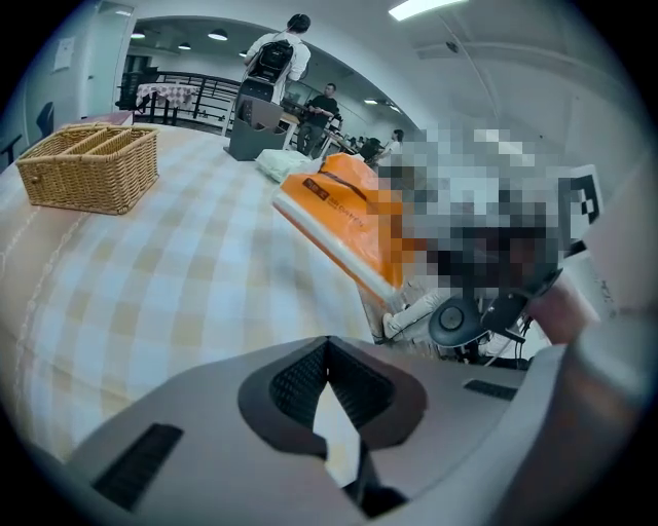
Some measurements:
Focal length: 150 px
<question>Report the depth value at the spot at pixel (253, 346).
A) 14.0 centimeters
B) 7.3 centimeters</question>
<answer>A</answer>
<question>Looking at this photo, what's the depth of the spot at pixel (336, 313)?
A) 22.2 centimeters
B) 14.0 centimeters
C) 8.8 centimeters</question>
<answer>A</answer>
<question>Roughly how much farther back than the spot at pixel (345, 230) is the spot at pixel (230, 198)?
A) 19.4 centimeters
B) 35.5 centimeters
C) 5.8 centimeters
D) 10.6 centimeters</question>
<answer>D</answer>
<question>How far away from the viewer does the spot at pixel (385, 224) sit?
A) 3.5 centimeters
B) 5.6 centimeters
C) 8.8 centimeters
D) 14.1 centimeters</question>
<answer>D</answer>
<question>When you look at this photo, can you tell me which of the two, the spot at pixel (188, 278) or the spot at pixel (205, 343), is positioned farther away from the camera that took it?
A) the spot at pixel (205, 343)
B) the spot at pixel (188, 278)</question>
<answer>B</answer>
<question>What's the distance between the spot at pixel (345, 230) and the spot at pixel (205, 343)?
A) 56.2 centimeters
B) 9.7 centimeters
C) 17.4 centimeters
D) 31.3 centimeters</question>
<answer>C</answer>
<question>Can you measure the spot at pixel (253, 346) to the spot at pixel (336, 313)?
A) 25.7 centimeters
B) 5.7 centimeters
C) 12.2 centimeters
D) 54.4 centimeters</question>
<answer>C</answer>
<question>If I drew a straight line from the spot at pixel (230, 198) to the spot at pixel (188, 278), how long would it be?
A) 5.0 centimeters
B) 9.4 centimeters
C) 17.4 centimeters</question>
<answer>C</answer>
